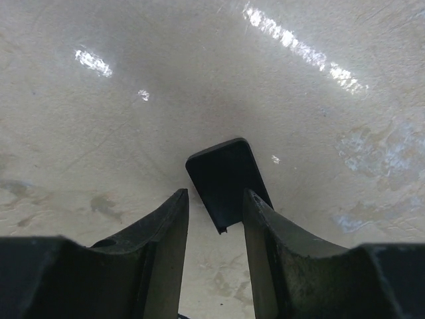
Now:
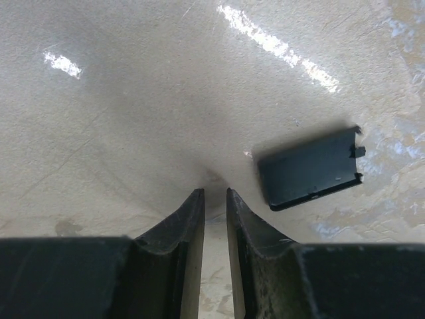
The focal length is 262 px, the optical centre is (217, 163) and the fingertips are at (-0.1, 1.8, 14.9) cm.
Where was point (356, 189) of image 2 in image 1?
[381, 183]
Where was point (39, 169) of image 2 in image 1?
[81, 146]
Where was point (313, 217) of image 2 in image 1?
[335, 209]
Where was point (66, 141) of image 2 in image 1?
[107, 121]
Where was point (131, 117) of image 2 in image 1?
[166, 101]
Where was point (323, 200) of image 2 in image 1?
[346, 192]
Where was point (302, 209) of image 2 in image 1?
[325, 200]
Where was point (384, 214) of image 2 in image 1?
[410, 211]
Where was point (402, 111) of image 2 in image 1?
out of view
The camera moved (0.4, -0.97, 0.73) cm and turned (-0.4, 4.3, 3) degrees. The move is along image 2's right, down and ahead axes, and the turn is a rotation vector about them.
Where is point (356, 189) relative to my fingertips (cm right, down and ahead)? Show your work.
In image 1: (381, 183)
Lens distortion: small
Corrected for the turn = (381, 183) rotated by (0.4, -4.3, -3) degrees = (355, 173)
Shift in y = 173 - 189 = -16 px
Pixels from centre = 173 - 163 = 10 px
Depth = (focal length * move down - pixels from centre * move ahead) / shift = (262 * (-0.97) - 10 * 0.73) / (-16) = (-254.14 - 7.3) / (-16) = -261.44 / (-16) = 16.3 cm
Right of the camera = (x - centre x) * depth / focal length = (356 - 217) * 16.3 / 262 = 8.6 cm
Down from the camera = (y - centre y) * depth / focal length = (189 - 163) * 16.3 / 262 = 1.6 cm
From the fingertips = (right, down, depth) - fingertips = (8.6, 1.6, 16.3) - (-0.1, 1.8, 14.9) = (8.7, -0.2, 1.4) cm
Would the fingertips close on that exact spot? no
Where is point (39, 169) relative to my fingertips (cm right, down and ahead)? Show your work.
In image 1: (81, 146)
Lens distortion: small
Corrected for the turn = (81, 146) rotated by (0.4, -4.3, -3) degrees = (54, 151)
Shift in y = 151 - 169 = -18 px
Pixels from centre = 151 - 163 = -12 px
Depth = (focal length * move down - pixels from centre * move ahead) / shift = (262 * (-0.97) - (-12) * 0.73) / (-18) = (-254.14 - (-8.76)) / (-18) = -245.38 / (-18) = 13.6 cm
Right of the camera: about -9.4 cm
Down from the camera: about 0.3 cm
From the fingertips = (right, down, depth) - fingertips = (-9.4, 0.3, 13.6) - (-0.1, 1.8, 14.9) = (-9.3, -1.5, -1.3) cm
Would the fingertips close on that exact spot? no
